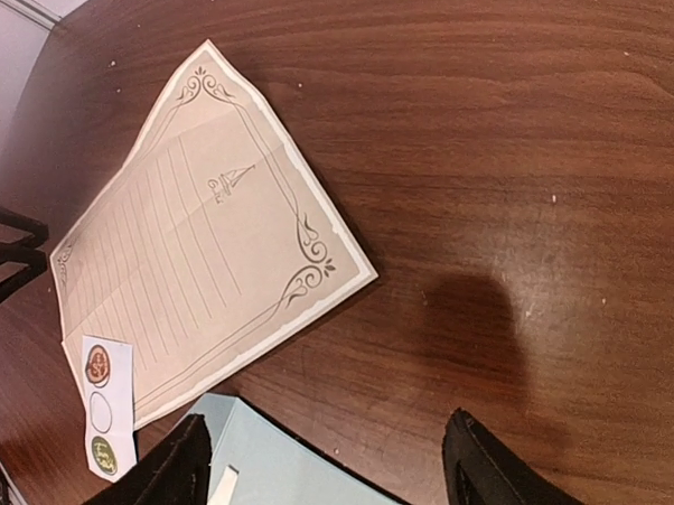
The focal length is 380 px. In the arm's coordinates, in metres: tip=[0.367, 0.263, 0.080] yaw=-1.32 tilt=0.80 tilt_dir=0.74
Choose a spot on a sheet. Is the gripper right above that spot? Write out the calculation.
Sheet: pixel (215, 248)
Going straight down, the gripper lands at: (397, 397)
Gap right in the image ~ -0.096 m
Gap up in the image ~ 0.076 m
Image right, in the arm's axes = (cos(yaw), sin(yaw)) = (cos(-1.32), sin(-1.32)) = (0.248, -0.969)
Image up, in the arm's axes = (-sin(yaw), cos(yaw)) = (0.969, 0.248)
Move = gap right * image right + gap up * image up = -0.096 * (0.248, -0.969) + 0.076 * (0.969, 0.248) = (0.050, 0.112) m
New position = tip + move = (0.367, 0.263) + (0.050, 0.112) = (0.417, 0.375) m
Length of the move = sqrt(0.050**2 + 0.112**2) = 0.123 m
Lined up (within 0.02 m)? 0.123 >= 0.02, so no
